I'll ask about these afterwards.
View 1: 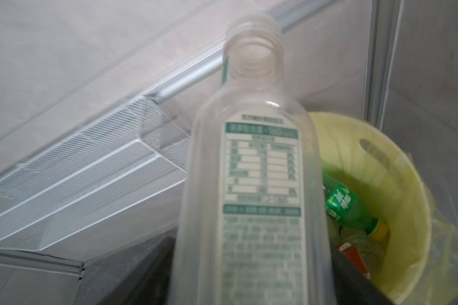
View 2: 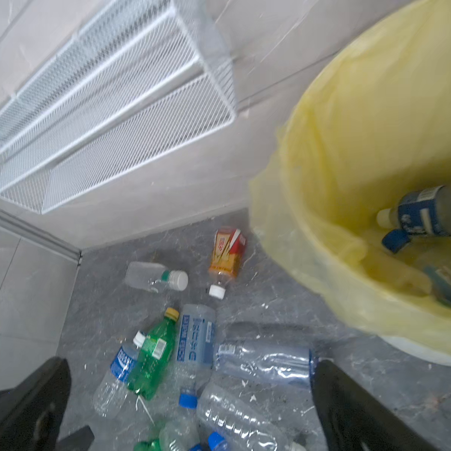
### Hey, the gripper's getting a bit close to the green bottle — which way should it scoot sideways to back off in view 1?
left

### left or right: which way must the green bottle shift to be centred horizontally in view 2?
right

